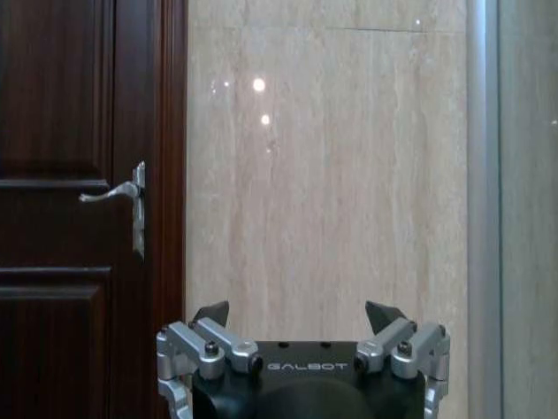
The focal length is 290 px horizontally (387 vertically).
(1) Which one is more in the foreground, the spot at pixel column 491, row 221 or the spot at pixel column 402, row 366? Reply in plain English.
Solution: The spot at pixel column 402, row 366 is closer to the camera.
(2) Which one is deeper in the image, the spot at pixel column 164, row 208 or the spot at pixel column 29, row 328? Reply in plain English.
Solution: The spot at pixel column 29, row 328, it's more distant.
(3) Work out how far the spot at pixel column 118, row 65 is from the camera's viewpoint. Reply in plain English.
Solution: Its depth is about 24.6 in.
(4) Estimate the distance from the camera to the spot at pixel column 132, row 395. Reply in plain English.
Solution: Estimated at 23.8 in.
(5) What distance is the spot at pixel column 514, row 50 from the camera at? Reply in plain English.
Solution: Looks like 19.4 in.
